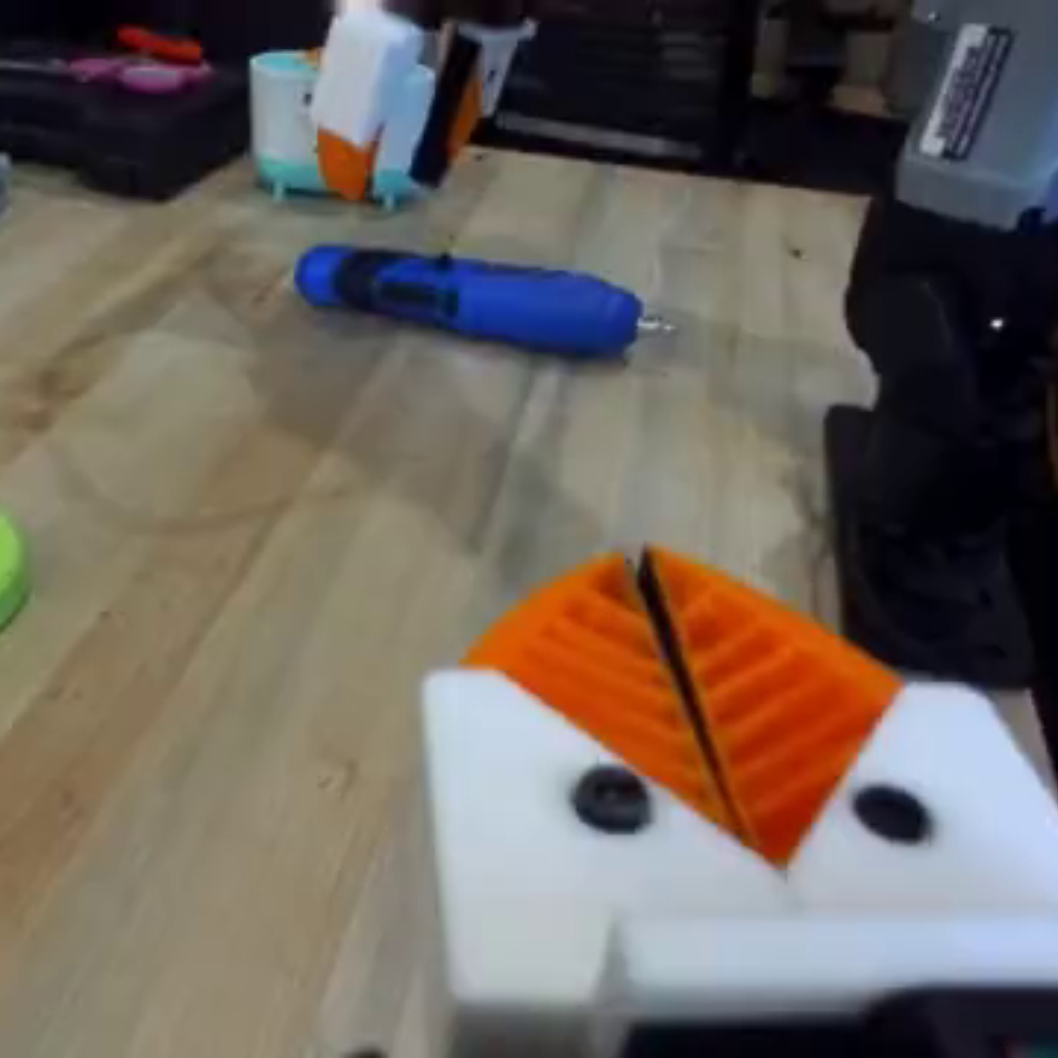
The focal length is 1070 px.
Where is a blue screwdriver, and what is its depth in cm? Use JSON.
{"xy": [568, 312], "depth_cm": 59.4}
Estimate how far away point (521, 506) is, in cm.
49.8
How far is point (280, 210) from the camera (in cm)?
79.4
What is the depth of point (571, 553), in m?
0.471
